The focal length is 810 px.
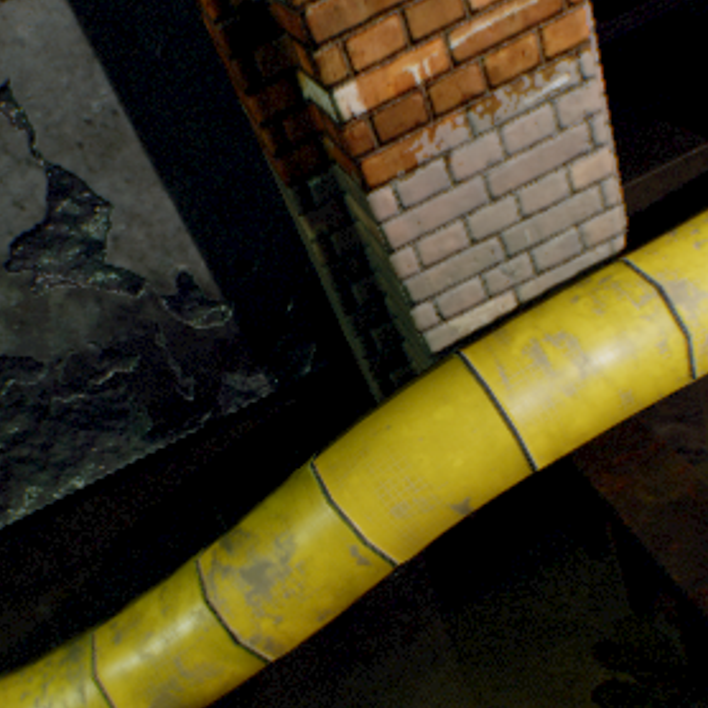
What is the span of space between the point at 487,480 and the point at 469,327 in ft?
1.62

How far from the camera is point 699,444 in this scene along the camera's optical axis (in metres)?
2.84

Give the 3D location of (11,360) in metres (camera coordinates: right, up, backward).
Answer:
(-1.22, -0.03, -2.82)

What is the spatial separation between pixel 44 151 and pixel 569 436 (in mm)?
1778

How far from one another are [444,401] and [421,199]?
0.54 meters

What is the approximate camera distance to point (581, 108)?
2.24 metres

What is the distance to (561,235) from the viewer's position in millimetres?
2406

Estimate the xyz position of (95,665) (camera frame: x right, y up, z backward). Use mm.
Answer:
(-798, -965, -2376)

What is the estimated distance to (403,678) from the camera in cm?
264

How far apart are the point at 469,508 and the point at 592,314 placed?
23.9 inches

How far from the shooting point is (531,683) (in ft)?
8.19

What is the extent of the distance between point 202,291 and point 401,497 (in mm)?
1166

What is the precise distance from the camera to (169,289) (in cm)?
287

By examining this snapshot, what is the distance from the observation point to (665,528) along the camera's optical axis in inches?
81.5

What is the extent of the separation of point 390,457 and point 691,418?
117cm

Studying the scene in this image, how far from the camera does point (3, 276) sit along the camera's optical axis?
267cm

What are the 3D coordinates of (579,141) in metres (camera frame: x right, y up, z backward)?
(0.59, 0.55, -2.28)

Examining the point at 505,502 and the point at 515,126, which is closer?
the point at 515,126

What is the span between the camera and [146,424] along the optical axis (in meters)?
3.11
